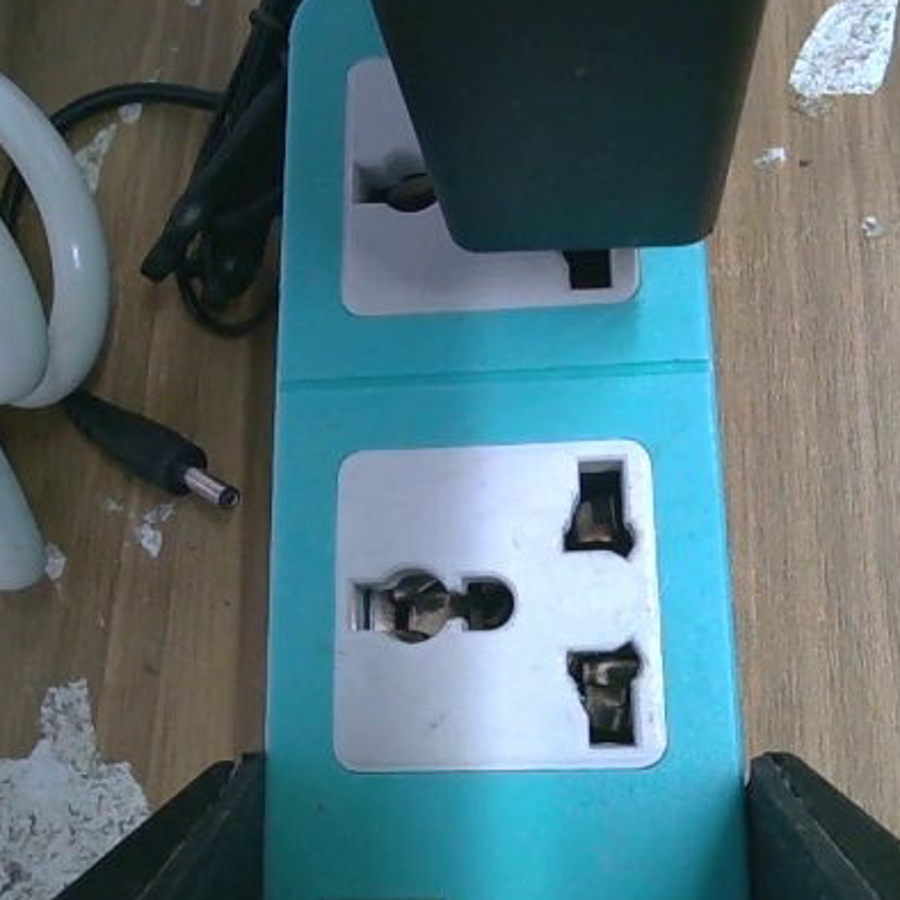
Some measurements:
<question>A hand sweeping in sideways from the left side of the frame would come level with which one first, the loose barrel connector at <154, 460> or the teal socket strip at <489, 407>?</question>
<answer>the loose barrel connector</answer>
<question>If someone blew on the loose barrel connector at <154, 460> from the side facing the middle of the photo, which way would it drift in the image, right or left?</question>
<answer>left</answer>
